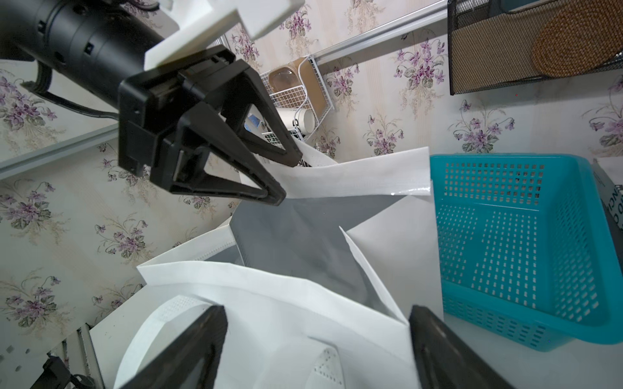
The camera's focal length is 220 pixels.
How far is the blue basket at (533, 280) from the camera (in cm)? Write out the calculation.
Real size ≈ 32.9 cm
Edges: (520, 154), (538, 350)
Size in pixels = sqrt((538 - 520)^2 + (350 - 154)^2) = 197 px
Distance = focal length * real size / size in pixels = 220 * 32.9 / 197 = 36.7 cm
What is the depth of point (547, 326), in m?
0.21
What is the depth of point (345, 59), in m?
0.61
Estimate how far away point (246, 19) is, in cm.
11.0
